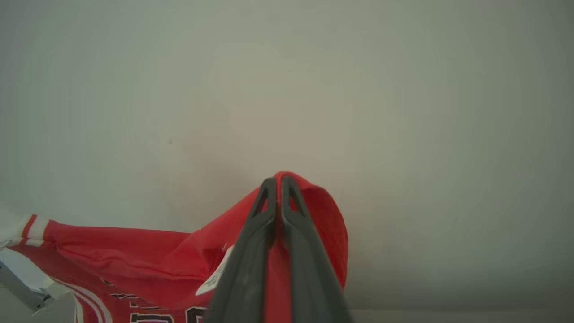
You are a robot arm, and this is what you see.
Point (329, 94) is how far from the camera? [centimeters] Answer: 35.4
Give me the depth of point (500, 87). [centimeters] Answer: 29.9
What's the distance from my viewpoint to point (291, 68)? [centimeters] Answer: 35.3
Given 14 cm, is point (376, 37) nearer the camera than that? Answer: No.
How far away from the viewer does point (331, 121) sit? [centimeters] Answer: 37.1
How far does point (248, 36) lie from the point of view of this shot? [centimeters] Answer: 35.3
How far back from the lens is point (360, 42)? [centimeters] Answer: 31.8
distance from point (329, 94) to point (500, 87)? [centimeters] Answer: 24.0
